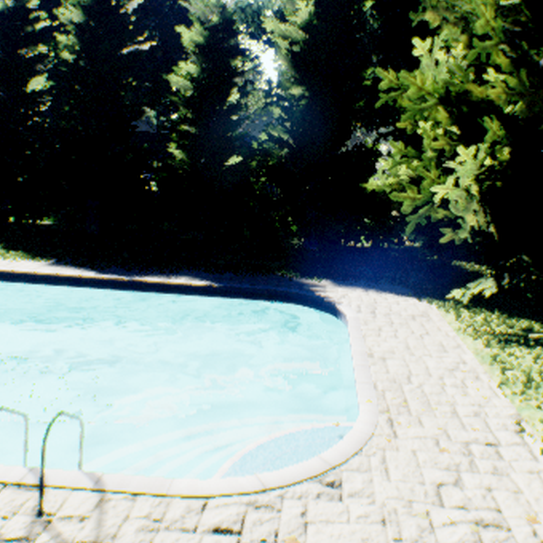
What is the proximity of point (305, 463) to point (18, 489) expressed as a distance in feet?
10.8

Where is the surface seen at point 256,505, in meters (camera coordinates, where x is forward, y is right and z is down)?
(6.24, -0.12, 2.54)

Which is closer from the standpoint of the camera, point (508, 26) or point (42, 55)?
point (508, 26)

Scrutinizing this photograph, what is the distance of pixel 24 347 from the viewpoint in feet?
57.0

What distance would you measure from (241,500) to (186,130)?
1982cm

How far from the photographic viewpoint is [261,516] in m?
6.06

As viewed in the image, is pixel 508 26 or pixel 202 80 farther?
pixel 202 80

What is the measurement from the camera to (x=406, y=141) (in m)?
18.7

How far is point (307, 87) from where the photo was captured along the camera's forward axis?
2167cm

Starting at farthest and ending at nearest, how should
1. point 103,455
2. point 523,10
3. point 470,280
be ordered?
point 470,280, point 523,10, point 103,455

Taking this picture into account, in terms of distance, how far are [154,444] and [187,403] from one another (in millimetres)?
2592

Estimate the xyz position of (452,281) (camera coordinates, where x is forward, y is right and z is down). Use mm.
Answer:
(18426, 6673, 295)

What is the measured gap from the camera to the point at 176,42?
4160 cm

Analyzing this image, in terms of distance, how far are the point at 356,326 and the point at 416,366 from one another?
2.47m

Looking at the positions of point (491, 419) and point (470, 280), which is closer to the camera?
point (491, 419)

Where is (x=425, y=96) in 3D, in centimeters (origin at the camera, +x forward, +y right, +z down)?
(1364, 442, -500)

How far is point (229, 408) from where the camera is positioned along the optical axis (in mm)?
13144

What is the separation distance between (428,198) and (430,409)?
6830 millimetres

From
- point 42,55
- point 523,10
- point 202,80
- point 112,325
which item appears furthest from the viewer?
point 42,55

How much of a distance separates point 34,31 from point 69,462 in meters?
20.7

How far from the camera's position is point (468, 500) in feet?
20.9

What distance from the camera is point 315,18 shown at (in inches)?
798

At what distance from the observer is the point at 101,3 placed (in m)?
22.3
